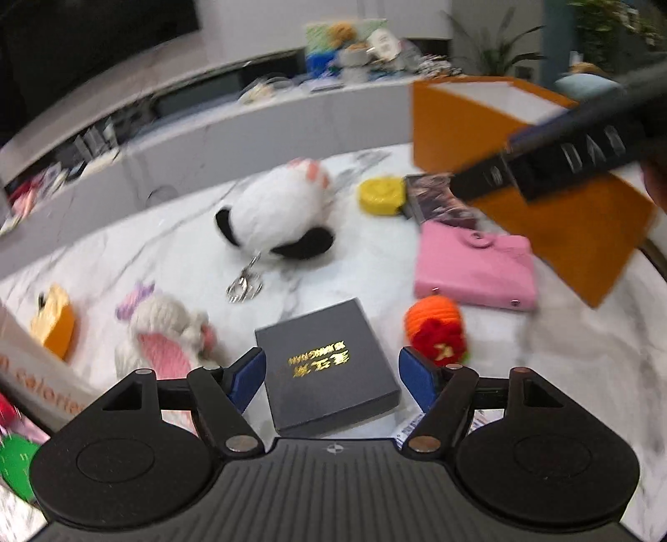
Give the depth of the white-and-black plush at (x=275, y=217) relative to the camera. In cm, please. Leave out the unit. 25.4
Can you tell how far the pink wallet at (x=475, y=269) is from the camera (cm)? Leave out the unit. 23.3
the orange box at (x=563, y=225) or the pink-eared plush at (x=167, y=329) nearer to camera pink-eared plush
